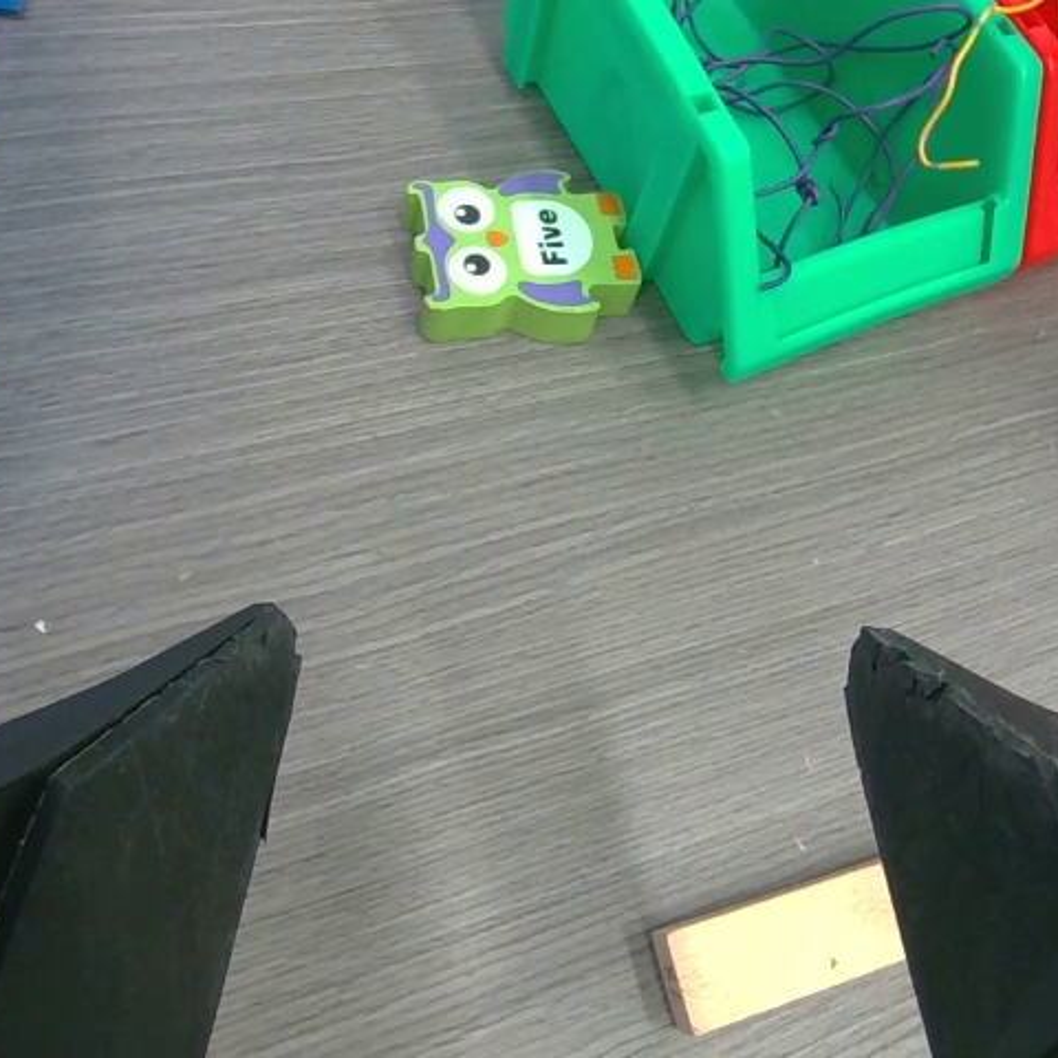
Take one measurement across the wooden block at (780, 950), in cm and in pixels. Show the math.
Actual span ≈ 2.5 cm
Opposite edges: (763, 897), (797, 999)
Span in the image = sqrt((797 - 763)^2 + (999 - 897)^2) = 108 px
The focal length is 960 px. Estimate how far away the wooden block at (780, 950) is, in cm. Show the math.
Distance = focal length * actual span / span in the image = 960 * 2.5 / 108 = 22.2 cm
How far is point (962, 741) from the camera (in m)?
0.104
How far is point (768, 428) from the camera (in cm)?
31.2
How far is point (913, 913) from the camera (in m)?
0.119
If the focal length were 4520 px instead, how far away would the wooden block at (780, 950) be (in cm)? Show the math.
Distance = focal length * actual span / span in the image = 4520 * 2.5 / 108 = 104.6 cm
